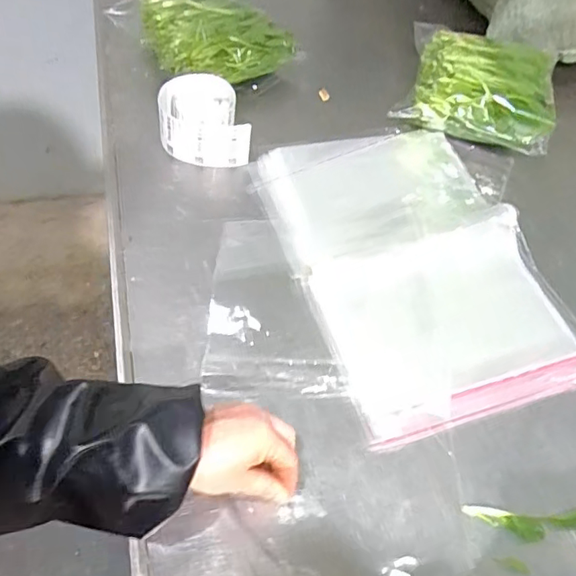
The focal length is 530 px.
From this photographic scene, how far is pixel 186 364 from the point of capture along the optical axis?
0.508 m

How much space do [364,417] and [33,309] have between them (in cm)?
120.8

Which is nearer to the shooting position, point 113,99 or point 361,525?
point 361,525

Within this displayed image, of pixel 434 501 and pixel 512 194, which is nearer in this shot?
pixel 434 501

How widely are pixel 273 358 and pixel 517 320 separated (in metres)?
0.271

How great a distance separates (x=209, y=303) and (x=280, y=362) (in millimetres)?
103

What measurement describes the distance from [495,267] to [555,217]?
0.170 meters

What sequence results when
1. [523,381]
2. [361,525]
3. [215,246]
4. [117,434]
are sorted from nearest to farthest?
[117,434] → [361,525] → [523,381] → [215,246]

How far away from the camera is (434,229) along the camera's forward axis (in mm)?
615

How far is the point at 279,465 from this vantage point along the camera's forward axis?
0.417 meters

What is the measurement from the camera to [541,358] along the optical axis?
564 millimetres

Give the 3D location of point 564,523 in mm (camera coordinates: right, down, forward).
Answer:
(245, 210, 478)

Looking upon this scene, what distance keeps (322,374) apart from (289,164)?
296mm

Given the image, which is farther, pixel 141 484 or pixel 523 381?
pixel 523 381

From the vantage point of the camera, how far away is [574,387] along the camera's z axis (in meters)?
0.554

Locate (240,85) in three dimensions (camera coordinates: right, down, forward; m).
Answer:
(-0.066, -0.277, 0.731)

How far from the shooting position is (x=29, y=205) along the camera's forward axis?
4.747ft

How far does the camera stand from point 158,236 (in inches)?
23.38

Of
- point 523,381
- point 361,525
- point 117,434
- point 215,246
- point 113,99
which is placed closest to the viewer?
point 117,434

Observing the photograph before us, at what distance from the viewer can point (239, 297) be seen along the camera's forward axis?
21.95 inches

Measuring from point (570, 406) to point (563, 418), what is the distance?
0.65 inches

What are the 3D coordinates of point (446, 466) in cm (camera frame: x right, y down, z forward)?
(14.5, 16.5, 49.2)

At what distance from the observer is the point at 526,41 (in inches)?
31.03
